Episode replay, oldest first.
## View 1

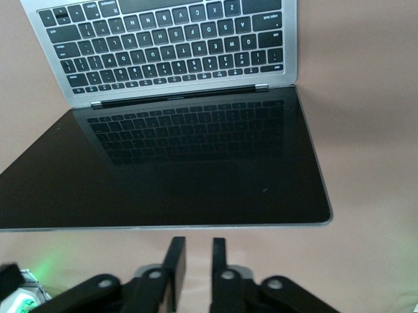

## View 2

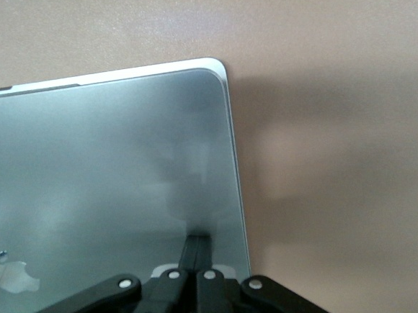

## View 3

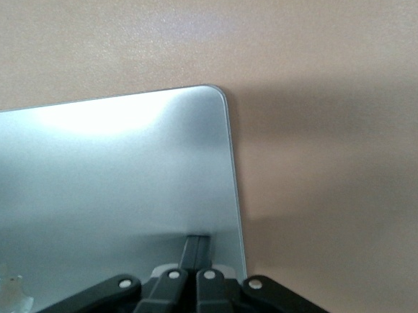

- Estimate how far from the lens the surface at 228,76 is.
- 5.7 inches
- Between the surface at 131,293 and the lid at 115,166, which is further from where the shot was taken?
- The lid at 115,166
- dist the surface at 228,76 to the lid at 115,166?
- 3.0 inches
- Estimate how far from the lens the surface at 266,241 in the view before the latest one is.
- 7.7 inches
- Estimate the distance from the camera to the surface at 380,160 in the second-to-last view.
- 6.8 inches
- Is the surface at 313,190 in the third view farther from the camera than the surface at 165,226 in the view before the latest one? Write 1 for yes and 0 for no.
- 0
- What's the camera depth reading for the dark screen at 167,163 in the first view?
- 9.8 inches
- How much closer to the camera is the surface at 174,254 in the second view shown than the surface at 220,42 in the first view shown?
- 4.7 inches
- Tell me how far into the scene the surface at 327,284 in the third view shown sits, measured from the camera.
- 6.8 inches
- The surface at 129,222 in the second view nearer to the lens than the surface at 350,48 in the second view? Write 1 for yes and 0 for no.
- 0
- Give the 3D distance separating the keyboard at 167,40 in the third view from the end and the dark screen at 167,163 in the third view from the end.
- 6.1 inches
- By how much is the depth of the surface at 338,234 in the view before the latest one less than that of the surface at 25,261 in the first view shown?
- 16.6 inches
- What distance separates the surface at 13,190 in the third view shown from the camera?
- 6.4 inches
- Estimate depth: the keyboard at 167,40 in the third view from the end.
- 12.5 inches
